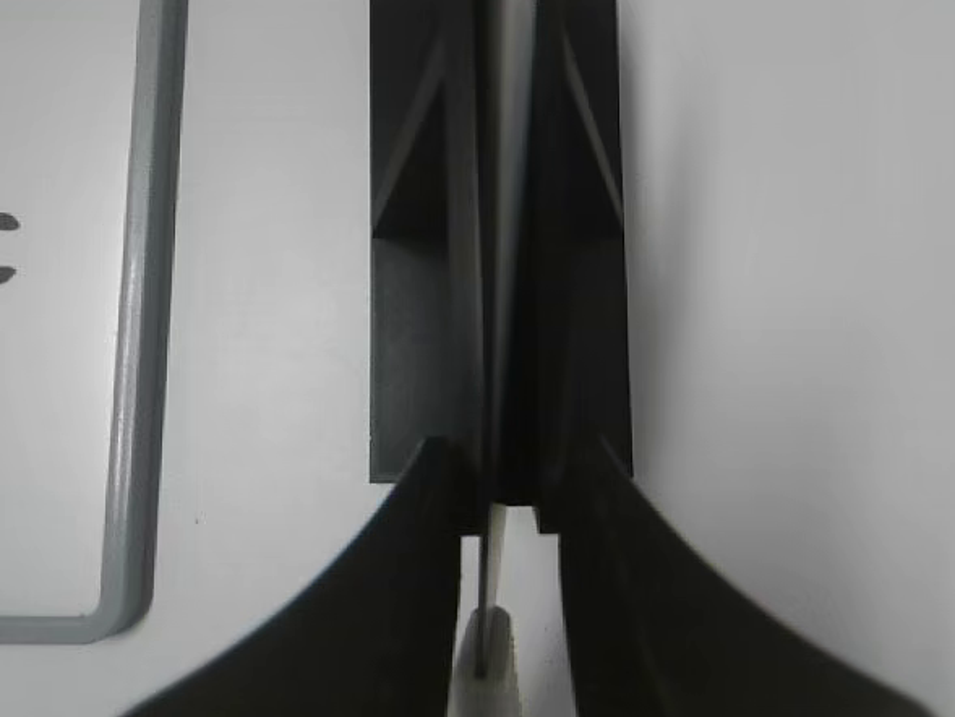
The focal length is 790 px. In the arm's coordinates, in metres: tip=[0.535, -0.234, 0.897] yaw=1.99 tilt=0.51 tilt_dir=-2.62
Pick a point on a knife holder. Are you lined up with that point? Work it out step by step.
Knife holder: pixel (415, 338)
Where the gripper would land: (529, 441)
Error right in the picture ≈ -0.031 m
Error up in the picture ≈ 0.030 m
Picture right, in the arm's axes = (cos(yaw), sin(yaw)) = (cos(1.99), sin(1.99)) = (-0.407, 0.913)
Picture up, in the arm's axes = (-sin(yaw), cos(yaw)) = (-0.913, -0.407)
Move = error right × picture right + error up × picture up = -0.031 × (-0.407, 0.913) + 0.030 × (-0.913, -0.407) = (-0.015, -0.041) m
Goal = tip + move = (0.535, -0.234) + (-0.015, -0.041) = (0.520, -0.275) m
Length of the move = √((-0.015)² + (-0.041)²) = 0.044 m
Lined up (within 0.02 m)? 0.044 ≥ 0.02, so no
